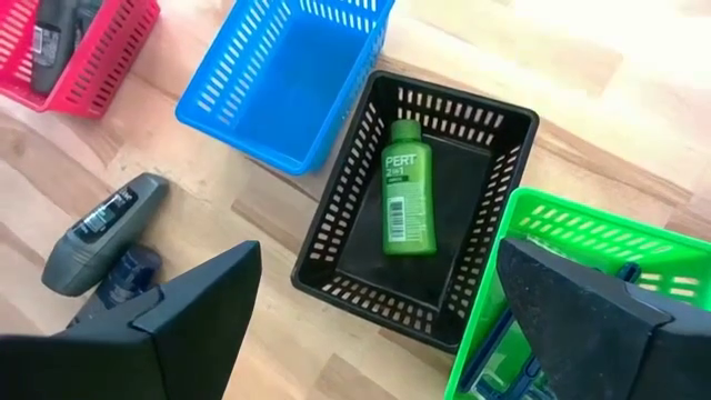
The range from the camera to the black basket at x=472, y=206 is 269 millimeters.
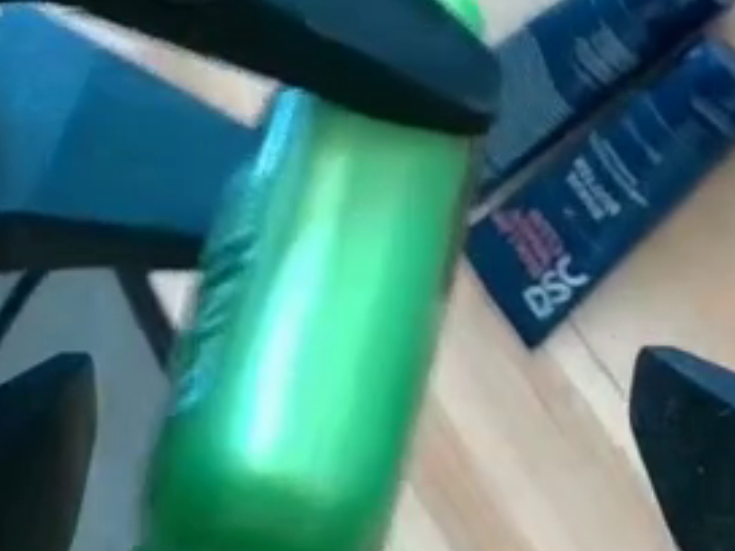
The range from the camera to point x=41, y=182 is 113 millimeters.
